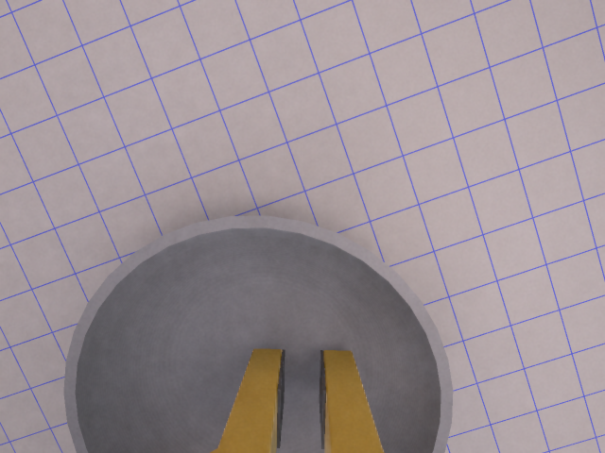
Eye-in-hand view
Is the bowl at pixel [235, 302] less than 2 inches from the gripper's fingertips? True or false?
true

How far is the spot at pixel [473, 45] displaced sideways from the gripper fingers, in inches?
right by 1.8

What advance is still needed to bring the fingertips level with the spot at pixel [473, 45], in inches?
0.3

Find the left/right offset of the spot at pixel [559, 429] relative to the tips of the gripper. Measure in inches.
right by 3.2

